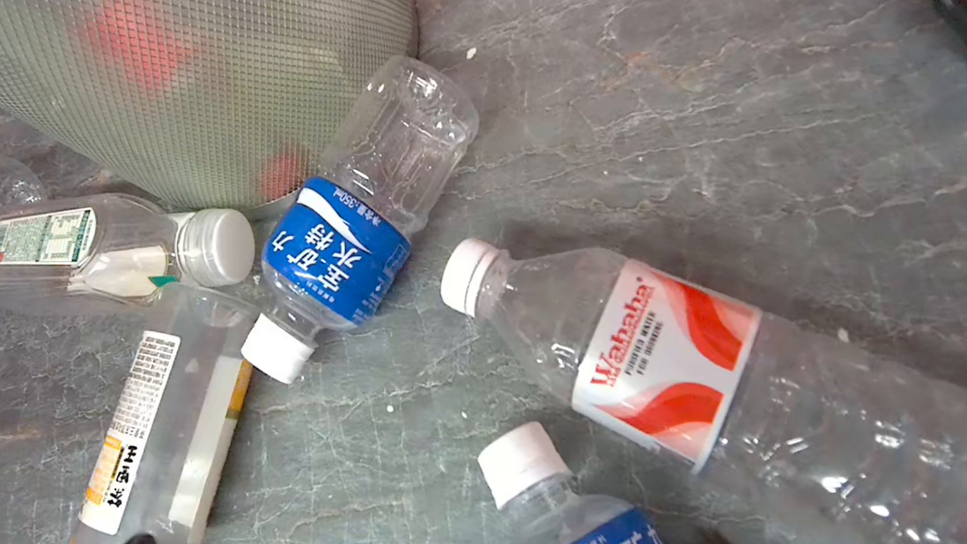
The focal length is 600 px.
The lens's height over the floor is two hundred ninety millimetres.
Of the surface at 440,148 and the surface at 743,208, the surface at 440,148 is higher.
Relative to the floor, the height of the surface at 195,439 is forty millimetres.
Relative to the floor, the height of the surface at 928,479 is fifty-nine millimetres.
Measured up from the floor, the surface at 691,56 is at zero millimetres.
